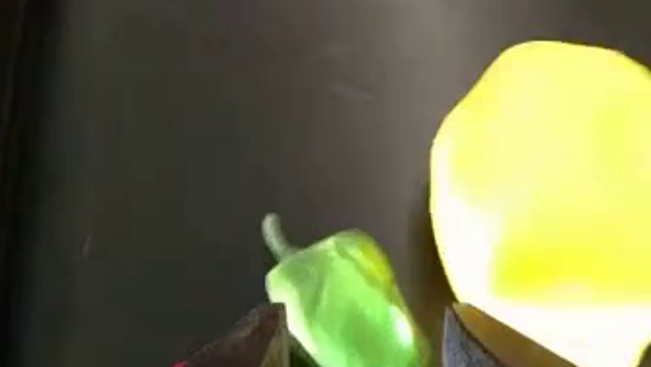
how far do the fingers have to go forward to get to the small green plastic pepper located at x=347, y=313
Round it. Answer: About 2 centimeters
